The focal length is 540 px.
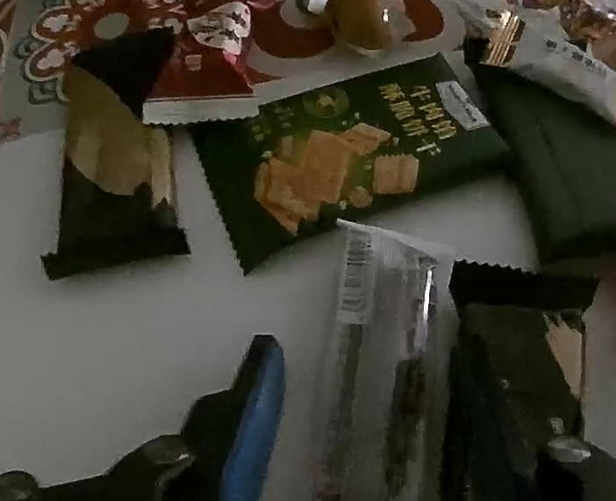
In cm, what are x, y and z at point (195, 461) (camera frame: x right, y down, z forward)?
(-1.9, 3.5, 8.3)

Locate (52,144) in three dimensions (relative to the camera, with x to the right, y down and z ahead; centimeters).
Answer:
(-8.6, -3.4, 16.4)

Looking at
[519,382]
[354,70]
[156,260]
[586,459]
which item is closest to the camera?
[586,459]

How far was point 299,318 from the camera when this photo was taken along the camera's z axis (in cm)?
13.9

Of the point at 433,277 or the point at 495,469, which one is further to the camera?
the point at 433,277

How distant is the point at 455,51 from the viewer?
0.612 feet

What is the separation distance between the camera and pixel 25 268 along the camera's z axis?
144 millimetres

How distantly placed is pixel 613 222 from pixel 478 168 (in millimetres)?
45

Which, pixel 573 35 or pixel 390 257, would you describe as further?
pixel 573 35

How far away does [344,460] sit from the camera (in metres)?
0.11

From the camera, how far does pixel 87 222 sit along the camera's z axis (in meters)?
0.14

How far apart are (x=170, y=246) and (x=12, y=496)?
82 millimetres

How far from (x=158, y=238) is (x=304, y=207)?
4.0 centimetres

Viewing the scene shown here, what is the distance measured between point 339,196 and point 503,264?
2.00 inches

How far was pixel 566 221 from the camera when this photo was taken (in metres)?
0.14

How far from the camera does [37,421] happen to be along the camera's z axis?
0.408 feet

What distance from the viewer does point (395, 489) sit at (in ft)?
0.36

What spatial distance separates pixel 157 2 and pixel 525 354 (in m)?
0.18

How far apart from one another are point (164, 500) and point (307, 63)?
0.492 ft

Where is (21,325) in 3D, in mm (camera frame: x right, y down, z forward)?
(-81, 22, 136)

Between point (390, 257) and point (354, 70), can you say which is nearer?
point (390, 257)

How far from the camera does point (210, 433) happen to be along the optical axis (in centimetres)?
9.0

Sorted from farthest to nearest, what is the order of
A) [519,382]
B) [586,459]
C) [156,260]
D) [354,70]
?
[354,70] → [156,260] → [519,382] → [586,459]
